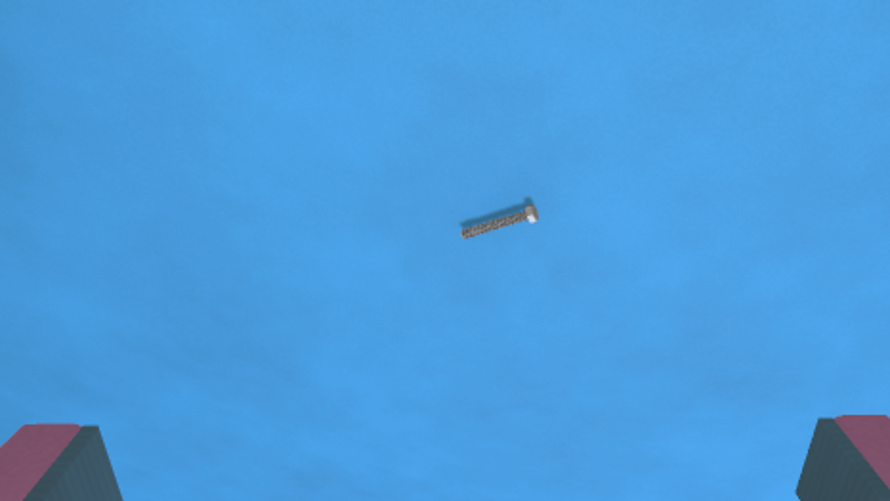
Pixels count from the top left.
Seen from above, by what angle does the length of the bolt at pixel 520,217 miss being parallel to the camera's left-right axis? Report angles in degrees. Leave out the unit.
29
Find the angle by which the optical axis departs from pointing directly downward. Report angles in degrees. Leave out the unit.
45
